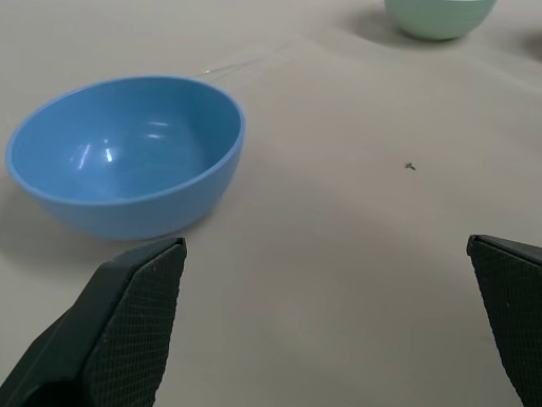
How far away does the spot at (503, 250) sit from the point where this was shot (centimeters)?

8.6cm

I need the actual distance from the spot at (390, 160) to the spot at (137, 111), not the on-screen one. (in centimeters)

18.2cm

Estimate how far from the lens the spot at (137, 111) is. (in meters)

0.290m

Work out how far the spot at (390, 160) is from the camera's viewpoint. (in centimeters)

30.5cm

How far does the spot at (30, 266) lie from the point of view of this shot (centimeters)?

23.7cm

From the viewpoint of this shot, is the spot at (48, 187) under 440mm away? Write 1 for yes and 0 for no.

1

